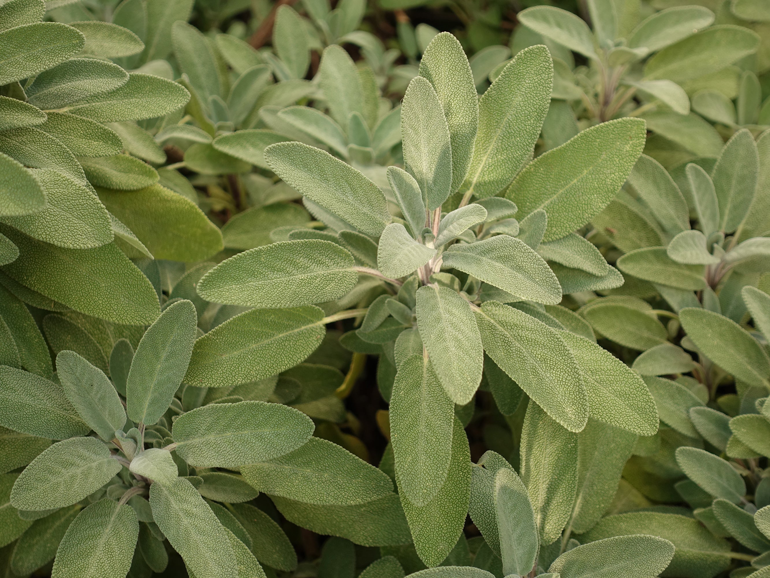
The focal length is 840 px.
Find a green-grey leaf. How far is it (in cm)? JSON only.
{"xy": [454, 97], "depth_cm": 32.5}
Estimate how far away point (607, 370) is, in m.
0.317
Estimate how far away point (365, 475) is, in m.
0.325
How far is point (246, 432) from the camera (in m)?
0.308
